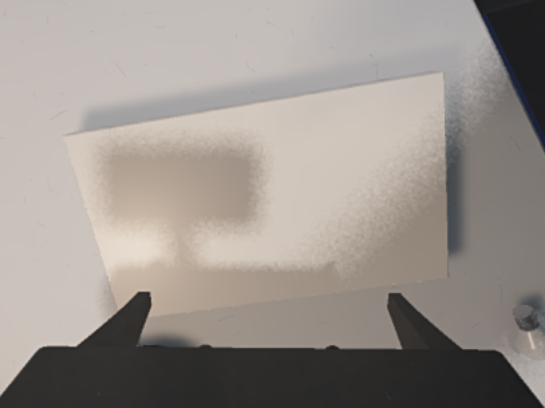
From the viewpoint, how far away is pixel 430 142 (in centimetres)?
26.7

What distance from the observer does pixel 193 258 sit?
0.950 ft

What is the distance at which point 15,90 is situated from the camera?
285 millimetres

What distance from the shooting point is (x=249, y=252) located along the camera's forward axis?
0.944 ft

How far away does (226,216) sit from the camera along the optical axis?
0.922 feet

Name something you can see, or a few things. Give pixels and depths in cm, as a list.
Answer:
- box [272, 195]: 27.7 cm
- bulb [533, 335]: 30.8 cm

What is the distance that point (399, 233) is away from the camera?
283mm

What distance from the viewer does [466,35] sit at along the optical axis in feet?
0.90

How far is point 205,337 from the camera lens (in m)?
0.34
